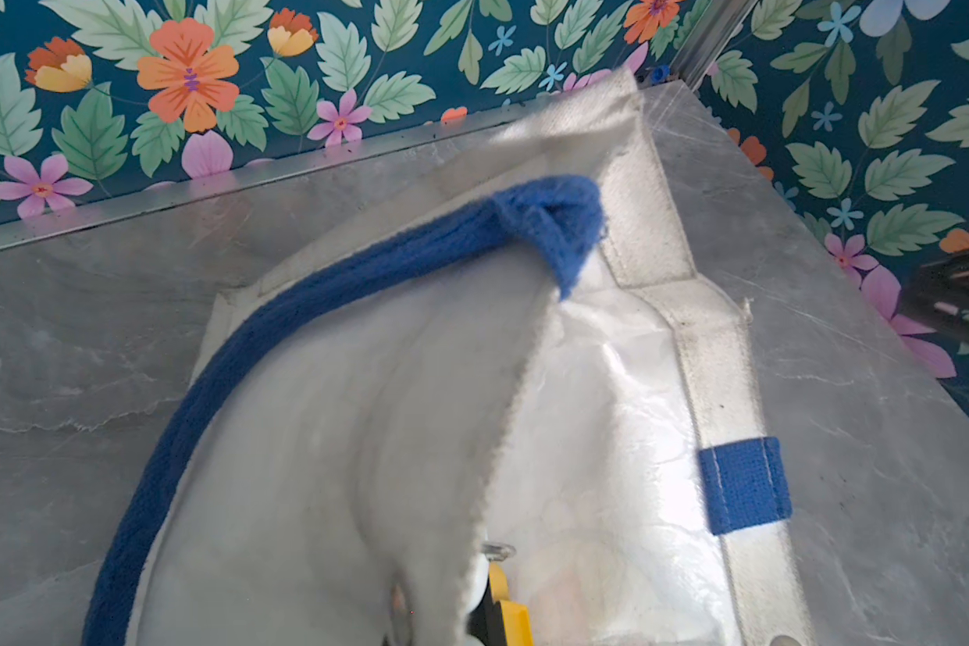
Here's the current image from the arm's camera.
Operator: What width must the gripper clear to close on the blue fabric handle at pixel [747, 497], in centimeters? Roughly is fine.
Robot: It measures about 4cm.
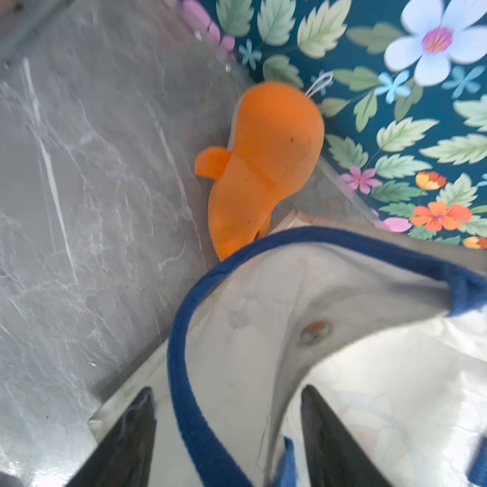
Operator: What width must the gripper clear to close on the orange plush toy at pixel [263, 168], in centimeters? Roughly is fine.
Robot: It measures about 9cm.
